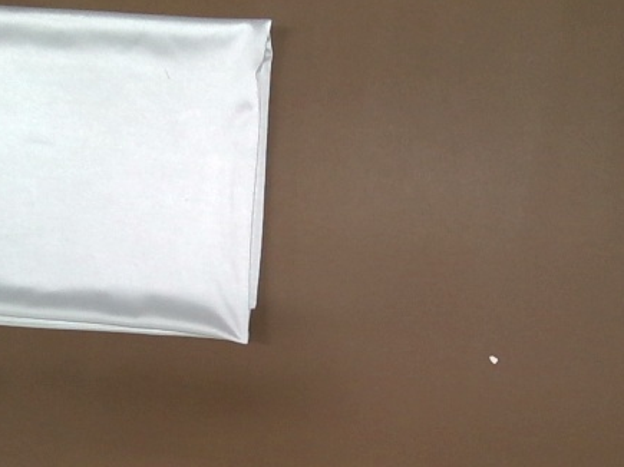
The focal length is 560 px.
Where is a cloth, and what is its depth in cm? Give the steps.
Location: (55, 171)
Edges: (42, 327), (60, 12)
Span in pixels = √((60 - 42)² + (327 - 12)²) = 316 px
True span ≈ 34.6 cm
Distance from the camera = focal length · true span / span in pixels = 560 · 34.6 / 316 = 61.3 cm
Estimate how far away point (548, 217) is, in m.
0.615
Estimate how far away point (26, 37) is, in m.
0.599
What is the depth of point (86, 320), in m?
0.633
